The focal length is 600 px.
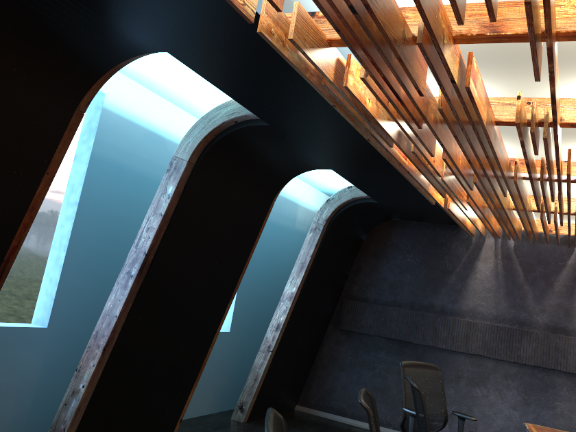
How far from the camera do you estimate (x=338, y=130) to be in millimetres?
4851

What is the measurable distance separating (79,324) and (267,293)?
390 cm

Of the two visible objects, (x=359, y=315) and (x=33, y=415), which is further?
(x=359, y=315)

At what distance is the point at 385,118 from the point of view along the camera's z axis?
13.7 ft

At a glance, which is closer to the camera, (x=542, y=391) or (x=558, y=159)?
(x=558, y=159)

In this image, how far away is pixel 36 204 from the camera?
13.1 feet

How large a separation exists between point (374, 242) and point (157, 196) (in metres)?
4.99

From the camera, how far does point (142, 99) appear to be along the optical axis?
6.33 meters

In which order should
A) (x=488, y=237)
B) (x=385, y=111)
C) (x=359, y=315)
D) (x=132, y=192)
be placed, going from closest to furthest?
(x=385, y=111) < (x=132, y=192) < (x=488, y=237) < (x=359, y=315)

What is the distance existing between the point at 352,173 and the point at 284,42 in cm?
342

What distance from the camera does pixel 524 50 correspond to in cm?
401

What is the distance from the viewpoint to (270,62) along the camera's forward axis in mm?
3596

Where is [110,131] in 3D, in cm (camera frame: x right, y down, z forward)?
(-177, -84, 595)

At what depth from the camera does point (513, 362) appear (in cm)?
844

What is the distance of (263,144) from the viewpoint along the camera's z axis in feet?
18.3

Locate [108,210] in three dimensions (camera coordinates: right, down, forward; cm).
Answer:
(-180, -6, 608)

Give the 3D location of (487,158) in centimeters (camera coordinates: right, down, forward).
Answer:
(151, -44, 450)

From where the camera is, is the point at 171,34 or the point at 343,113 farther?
the point at 343,113

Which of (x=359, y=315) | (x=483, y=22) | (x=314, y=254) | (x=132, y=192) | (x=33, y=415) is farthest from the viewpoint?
(x=359, y=315)

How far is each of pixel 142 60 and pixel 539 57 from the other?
382 cm

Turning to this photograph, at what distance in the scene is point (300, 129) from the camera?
16.4ft

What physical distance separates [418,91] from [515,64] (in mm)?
1367

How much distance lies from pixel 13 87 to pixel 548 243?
734 centimetres
